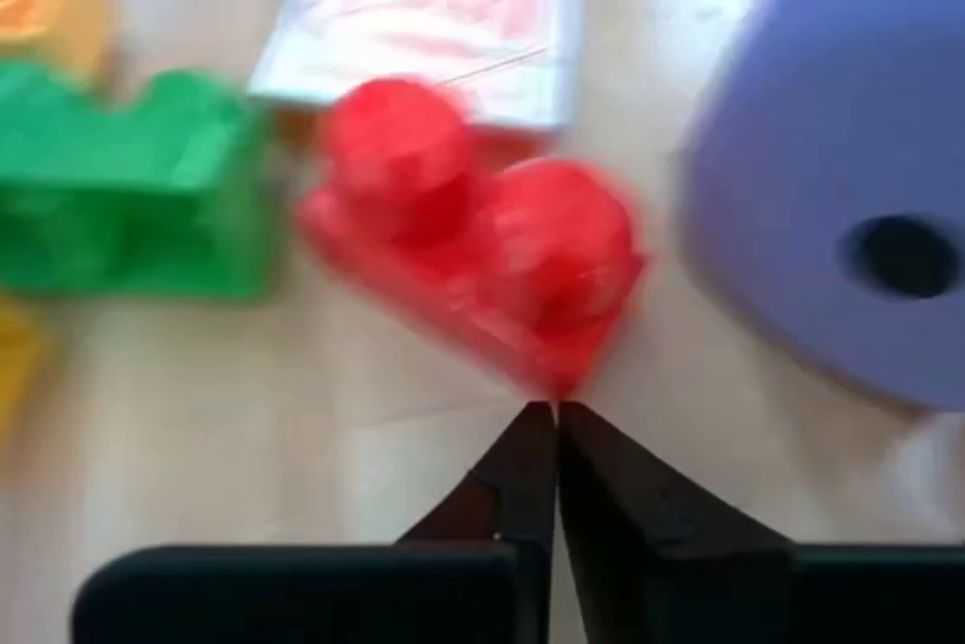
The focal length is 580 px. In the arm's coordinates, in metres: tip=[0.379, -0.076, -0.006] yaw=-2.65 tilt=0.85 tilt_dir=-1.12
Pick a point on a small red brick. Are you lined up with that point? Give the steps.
Small red brick: at (479, 251)
Going straight down, the gripper lands at: (558, 435)
Error right in the image ≈ -0.015 m
Error up in the image ≈ 0.024 m
Image right, in the arm's axes = (cos(yaw), sin(yaw)) = (cos(-2.65), sin(-2.65)) = (-0.882, -0.472)
Image up, in the arm's axes = (-sin(yaw), cos(yaw)) = (0.472, -0.882)
Move = error right × image right + error up × image up = -0.015 × (-0.882, -0.472) + 0.024 × (0.472, -0.882) = (0.025, -0.014) m
Target = tip + move = (0.379, -0.076) + (0.025, -0.014) = (0.404, -0.090) m
Distance to move = √(0.025² + (-0.014)²) = 0.029 m
Lined up (within 0.02 m)? 0.029 ≥ 0.02, so no
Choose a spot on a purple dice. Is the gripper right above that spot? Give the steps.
Purple dice: at (897, 197)
Going straight down, the gripper lands at: (558, 435)
Error right in the image ≈ 0.046 m
Error up in the image ≈ 0.021 m
Image right, in the arm's axes = (cos(yaw), sin(yaw)) = (cos(-2.65), sin(-2.65)) = (-0.882, -0.472)
Image up, in the arm's axes = (-sin(yaw), cos(yaw)) = (0.472, -0.882)
Move = error right × image right + error up × image up = 0.046 × (-0.882, -0.472) + 0.021 × (0.472, -0.882) = (-0.031, -0.040) m
Target = tip + move = (0.379, -0.076) + (-0.031, -0.040) = (0.348, -0.116) m
Distance to move = √((-0.031)² + (-0.040)²) = 0.051 m
Lined up (within 0.02 m)? 0.051 ≥ 0.02, so no
